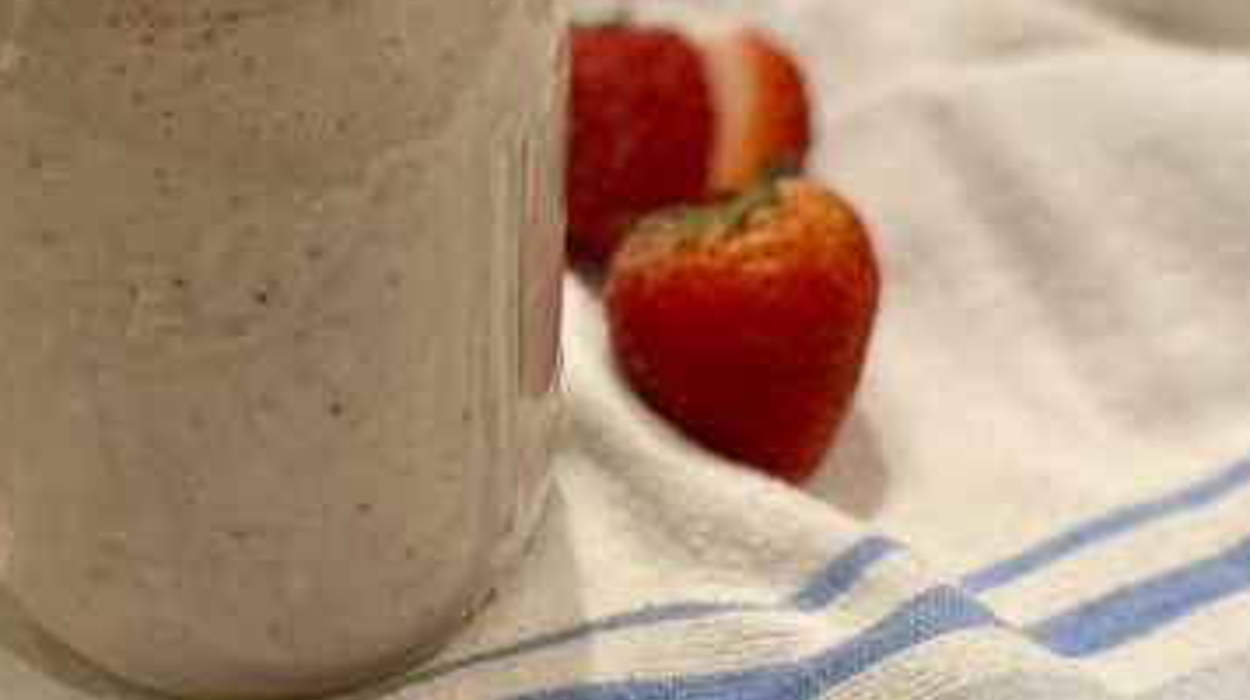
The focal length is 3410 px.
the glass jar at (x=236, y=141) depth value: 36.3 centimetres.
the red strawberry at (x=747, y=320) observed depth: 43.9 centimetres.
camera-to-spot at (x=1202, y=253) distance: 48.6 centimetres.
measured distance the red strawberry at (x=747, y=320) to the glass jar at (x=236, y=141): 10.1 centimetres.
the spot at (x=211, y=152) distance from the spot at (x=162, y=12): 1.6 centimetres.
